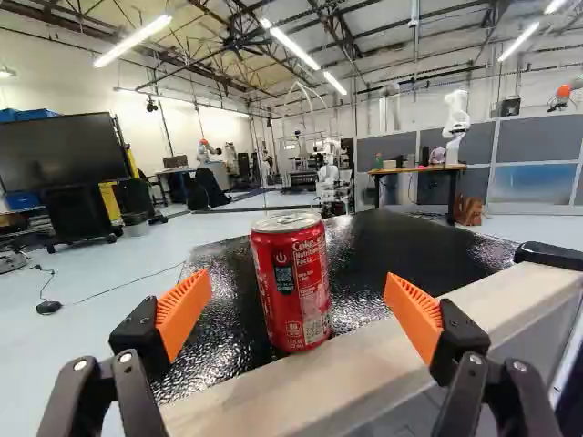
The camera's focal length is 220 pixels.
So how far is pixel (219, 194) from pixel (515, 113)? (in feet) Answer in JSON.
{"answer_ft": 18.5}
Which is further into the scene, pixel (219, 194) or pixel (177, 262)? Answer in JSON.
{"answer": "pixel (219, 194)"}
Which of the two, pixel (443, 77) or pixel (515, 113), is further from the camera? Answer in JSON.
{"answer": "pixel (443, 77)"}
At what distance from the camera does pixel (508, 411) appear? (in feet) Answer in JSON.
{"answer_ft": 0.3}
In three-dimensional space, how far apart are pixel (423, 154) and pixel (177, 262)? (in feet) Answer in JSON.
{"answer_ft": 11.0}
Range to pixel (123, 71)? (in feet) Answer in JSON.
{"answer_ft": 17.2}
What's the depth of pixel (423, 154) in this frame? (in feet) Answer in JSON.
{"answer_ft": 9.6}
